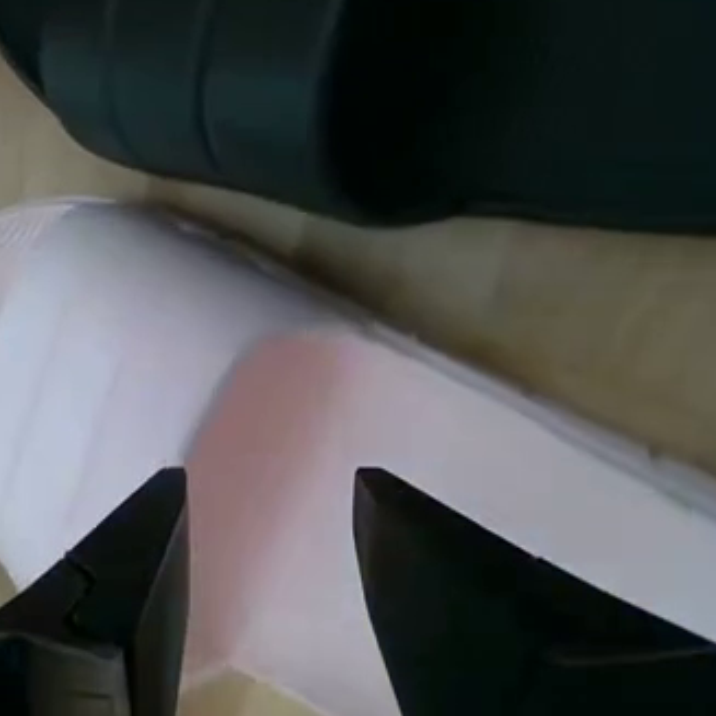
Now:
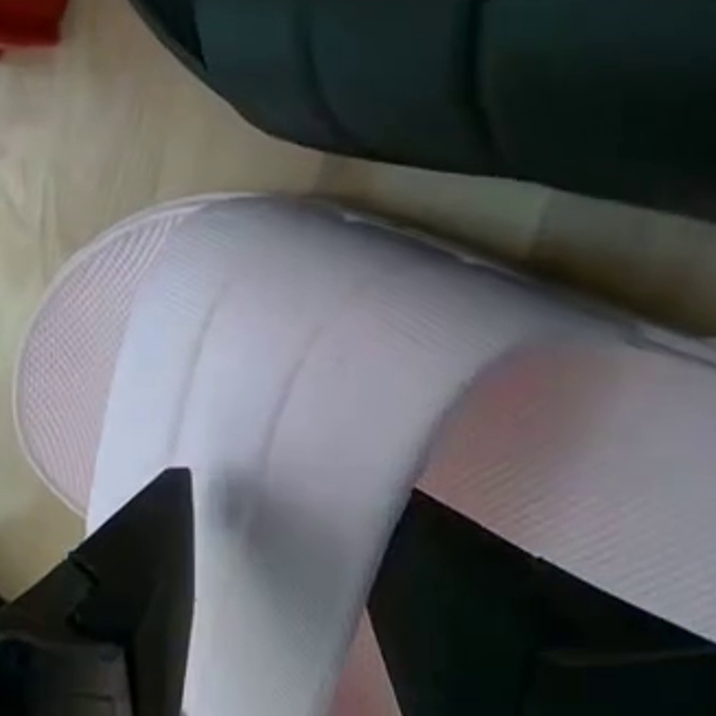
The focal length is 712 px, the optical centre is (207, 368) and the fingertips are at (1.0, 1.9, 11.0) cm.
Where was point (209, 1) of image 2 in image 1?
[52, 41]
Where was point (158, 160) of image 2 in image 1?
[21, 169]
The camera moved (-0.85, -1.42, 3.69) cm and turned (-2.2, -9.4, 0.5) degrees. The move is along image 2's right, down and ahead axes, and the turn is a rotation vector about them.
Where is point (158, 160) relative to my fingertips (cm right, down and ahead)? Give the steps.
Match in image 1: (21, 169)
Lens distortion: small, but the shift is too small to rely on once the turn is undone
Depth ≈ 17.1 cm
Right of the camera = (x − centre x) × depth ÷ focal length = (158 − 207) × 17.1 ÷ 712 = -1.2 cm
Down from the camera = (y − centre y) × depth ÷ focal length = (160 − 368) × 17.1 ÷ 712 = -5.0 cm
Offset = (right, down, depth) − fingertips = (-1.2, -5.0, 17.1) − (1.0, 1.9, 11.0) = (-2.2, -6.9, 6.1) cm
Would the fingertips close on that exact spot? no
